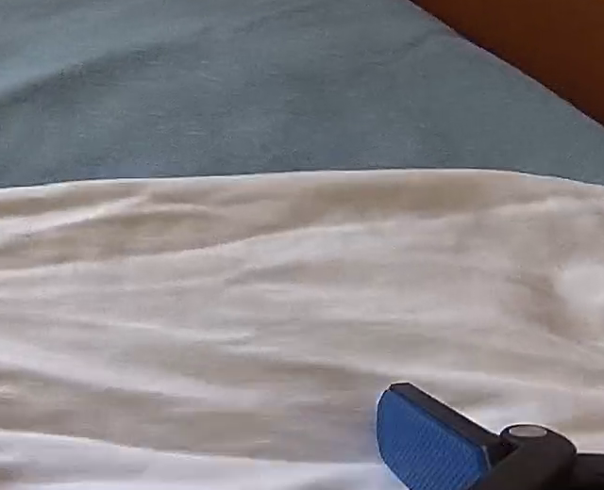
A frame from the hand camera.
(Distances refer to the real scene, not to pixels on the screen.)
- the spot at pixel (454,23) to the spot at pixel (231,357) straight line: 0.209m
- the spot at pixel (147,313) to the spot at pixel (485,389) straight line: 0.085m
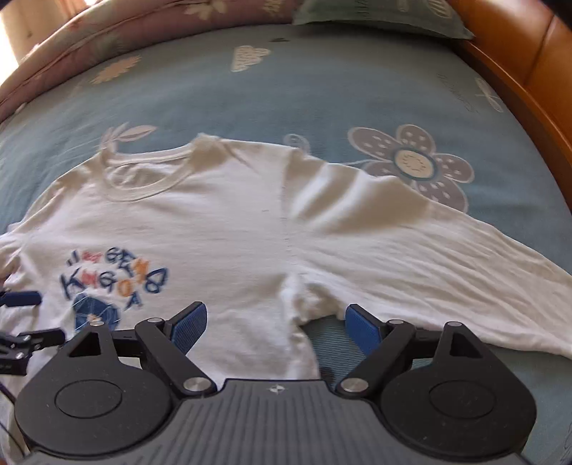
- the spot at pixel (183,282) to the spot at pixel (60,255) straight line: 0.182m
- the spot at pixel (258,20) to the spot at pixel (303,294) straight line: 0.708m
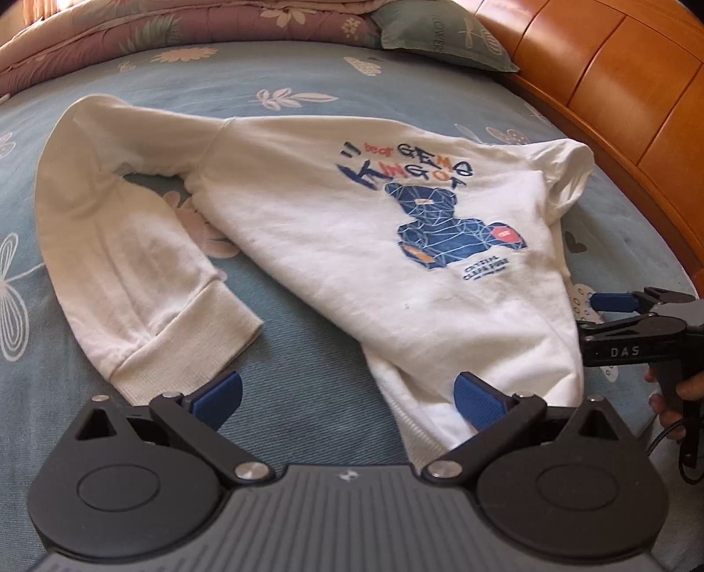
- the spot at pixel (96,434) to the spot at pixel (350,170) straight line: 0.267m
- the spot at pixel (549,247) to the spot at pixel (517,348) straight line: 0.117m
